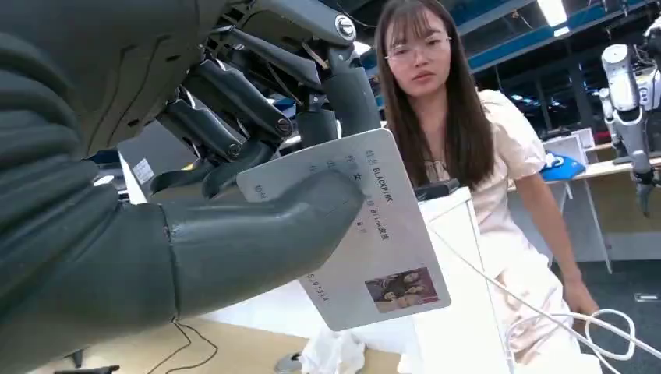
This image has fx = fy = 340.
Could you check if pixel (x=482, y=204) is closer to the camera than 41 cm? -> no
What distance is pixel (x=457, y=195) from the camera at? In centimeters, please. -> ~43 cm
Where along the depth axis is pixel (x=508, y=228), counting from the camera? In centimeters, please. -> ~77 cm
what is distance of pixel (x=483, y=282) to the camera
In centimeters, please. -> ~44 cm
Estimate how far from the lens pixel (x=534, y=182) is. In centimeters, please. -> ~73 cm
whether pixel (x=524, y=148) is farther from the viewer than pixel (x=464, y=301) -> yes
